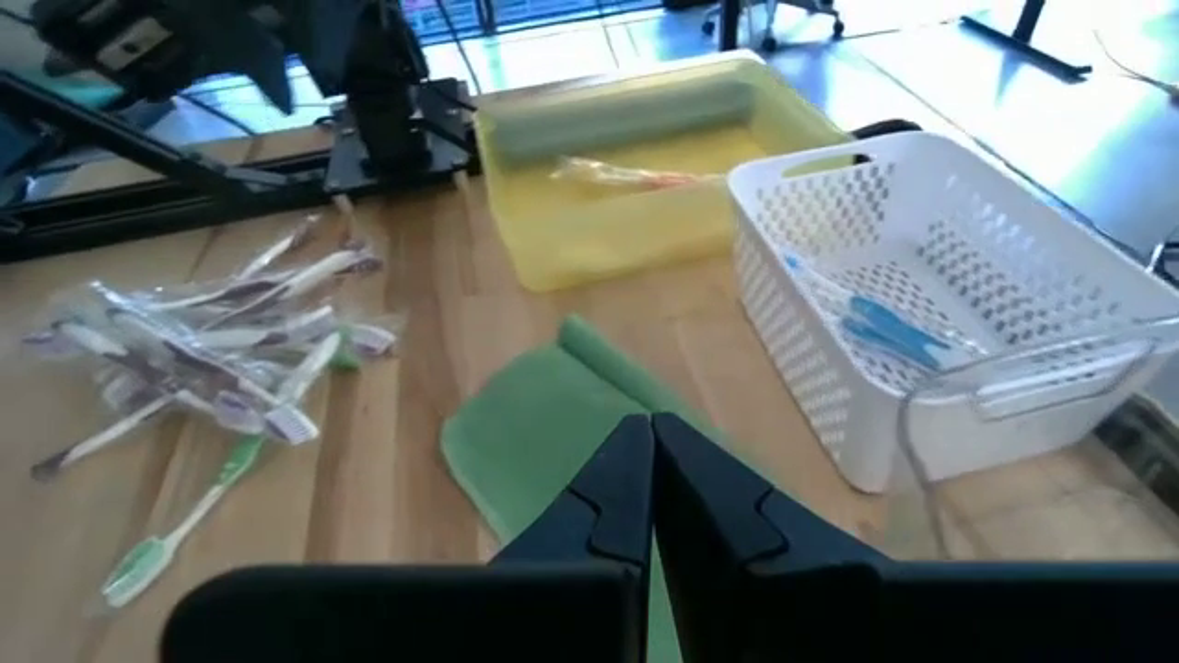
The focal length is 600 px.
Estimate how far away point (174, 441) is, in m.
0.35
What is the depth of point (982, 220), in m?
0.34
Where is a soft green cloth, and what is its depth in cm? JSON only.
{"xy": [529, 426], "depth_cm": 33.0}
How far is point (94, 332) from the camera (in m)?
0.37
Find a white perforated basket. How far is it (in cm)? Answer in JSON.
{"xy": [923, 229], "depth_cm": 39.4}
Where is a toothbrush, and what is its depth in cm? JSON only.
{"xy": [144, 562], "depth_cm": 28.6}
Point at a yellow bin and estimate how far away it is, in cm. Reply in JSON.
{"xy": [697, 116], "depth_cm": 54.4}
